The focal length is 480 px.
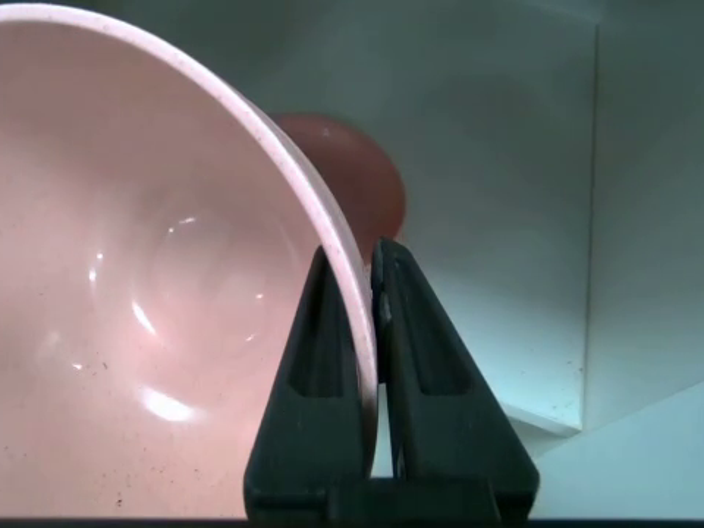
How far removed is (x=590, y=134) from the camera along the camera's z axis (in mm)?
383

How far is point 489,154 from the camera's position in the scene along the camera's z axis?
1.205 ft

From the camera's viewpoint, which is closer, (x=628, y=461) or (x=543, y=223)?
(x=628, y=461)

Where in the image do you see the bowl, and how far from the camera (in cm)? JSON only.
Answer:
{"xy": [82, 294], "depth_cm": 15.4}

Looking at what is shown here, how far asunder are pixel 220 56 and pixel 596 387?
37.9 centimetres

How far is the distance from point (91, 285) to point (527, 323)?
0.820ft

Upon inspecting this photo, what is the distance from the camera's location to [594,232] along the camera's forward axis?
1.128ft

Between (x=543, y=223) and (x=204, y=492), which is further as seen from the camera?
(x=543, y=223)

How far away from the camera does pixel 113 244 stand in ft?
0.51

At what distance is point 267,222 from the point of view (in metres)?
0.14

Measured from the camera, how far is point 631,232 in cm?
30.7

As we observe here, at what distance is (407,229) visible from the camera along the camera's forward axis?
0.33 meters

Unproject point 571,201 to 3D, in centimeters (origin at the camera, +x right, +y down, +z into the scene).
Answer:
(15.7, -4.4, 34.9)

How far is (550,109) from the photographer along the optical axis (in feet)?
1.29

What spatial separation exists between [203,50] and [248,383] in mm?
356

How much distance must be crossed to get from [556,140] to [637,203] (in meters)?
0.09

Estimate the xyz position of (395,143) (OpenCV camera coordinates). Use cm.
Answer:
(3.3, -9.3, 37.0)

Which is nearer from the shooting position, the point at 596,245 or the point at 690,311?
the point at 690,311
